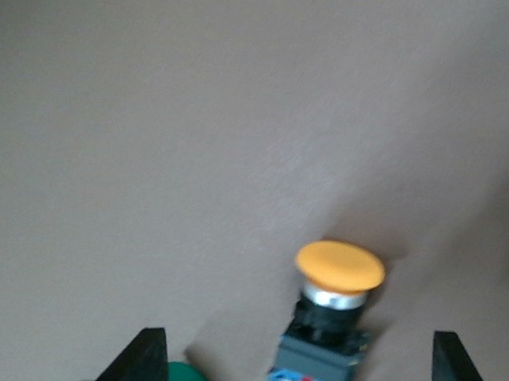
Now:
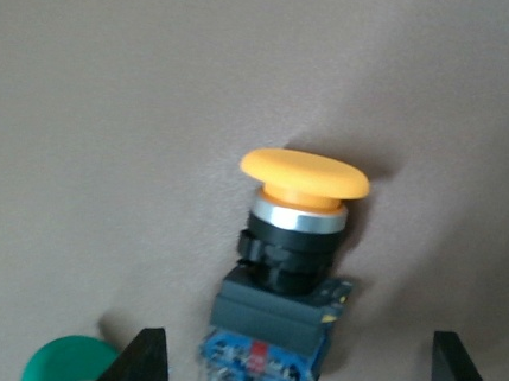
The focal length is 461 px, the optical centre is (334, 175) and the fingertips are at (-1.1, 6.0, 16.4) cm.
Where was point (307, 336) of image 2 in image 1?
[338, 374]
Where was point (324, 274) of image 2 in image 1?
[351, 331]
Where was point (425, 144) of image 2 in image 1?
[427, 232]
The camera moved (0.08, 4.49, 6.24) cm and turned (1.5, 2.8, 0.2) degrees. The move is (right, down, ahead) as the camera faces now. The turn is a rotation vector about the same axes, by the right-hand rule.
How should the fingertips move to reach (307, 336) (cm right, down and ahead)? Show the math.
Match in image 1: (338, 374)
Lens distortion: small
Without the rotation = (338, 374) rotated by (-1.5, -2.8, -0.2) degrees = (316, 389)
Disparity in y = 389 - 336 = 53 px
Pixels from centre = 389 - 175 = 214 px
Depth = (focal length * move down - pixels from centre * move ahead) / disparity = (461 * 4.49 - 214 * 6.24) / 53 = (2069.89 - 1335.36) / 53 = 734.53 / 53 = 13.9 cm
Right of the camera = (x - centre x) * depth / focal length = (307 - 334) * 13.9 / 461 = -0.8 cm
Down from the camera = (y - centre y) * depth / focal length = (336 - 175) * 13.9 / 461 = 4.9 cm
From the fingertips = (right, down, depth) - fingertips = (-0.8, 4.9, 13.9) - (-1.1, 6.0, 16.4) = (0.3, -1.1, -2.5) cm
Between the fingers? maybe
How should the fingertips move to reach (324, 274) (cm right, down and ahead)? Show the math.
Match in image 1: (351, 331)
Lens distortion: small
Without the rotation = (351, 331) rotated by (-1.5, -2.8, -0.2) degrees = (329, 344)
Disparity in y = 344 - 274 = 70 px
Pixels from centre = 344 - 175 = 169 px
Depth = (focal length * move down - pixels from centre * move ahead) / disparity = (461 * 4.49 - 169 * 6.24) / 70 = (2069.89 - 1054.56) / 70 = 1015.33 / 70 = 14.5 cm
Right of the camera = (x - centre x) * depth / focal length = (324 - 334) * 14.5 / 461 = -0.3 cm
Down from the camera = (y - centre y) * depth / focal length = (274 - 175) * 14.5 / 461 = 3.1 cm
From the fingertips = (right, down, depth) - fingertips = (-0.3, 3.1, 14.5) - (-1.1, 6.0, 16.4) = (0.8, -2.9, -1.9) cm
Between the fingers? no
